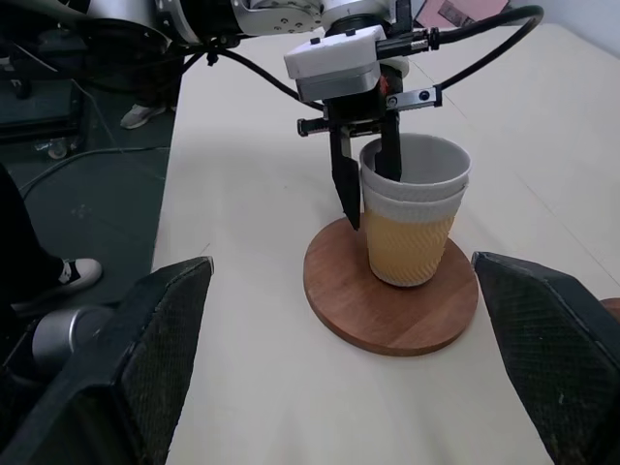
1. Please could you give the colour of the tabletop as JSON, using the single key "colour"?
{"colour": "white"}
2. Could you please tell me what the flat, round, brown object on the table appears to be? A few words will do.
A round wooden board
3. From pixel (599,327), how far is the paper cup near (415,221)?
0.180 m
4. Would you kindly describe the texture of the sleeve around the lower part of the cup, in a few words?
Rippled, corrugated texture
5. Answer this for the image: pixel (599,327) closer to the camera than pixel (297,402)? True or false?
True
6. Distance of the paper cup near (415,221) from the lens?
0.240 m
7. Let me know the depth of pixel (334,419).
0.237 m
